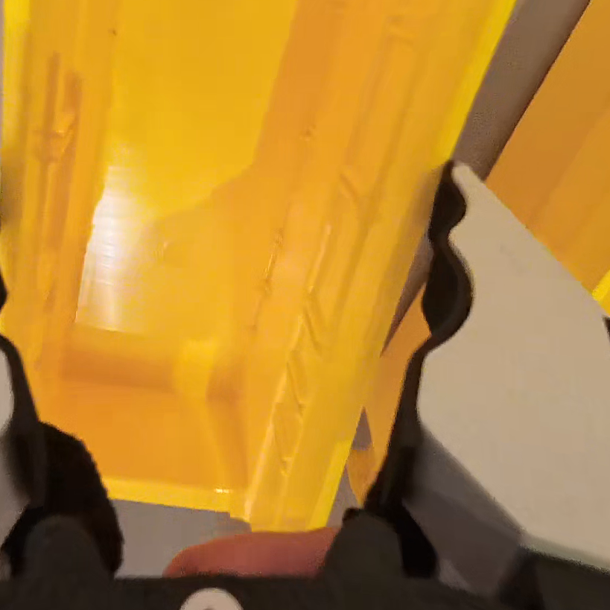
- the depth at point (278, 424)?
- Its depth is about 218 mm.
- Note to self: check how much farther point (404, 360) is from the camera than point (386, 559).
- Point (404, 360) is 228 mm farther back.
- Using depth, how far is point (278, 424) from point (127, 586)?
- The distance is about 164 mm.
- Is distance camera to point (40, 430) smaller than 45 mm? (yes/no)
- No
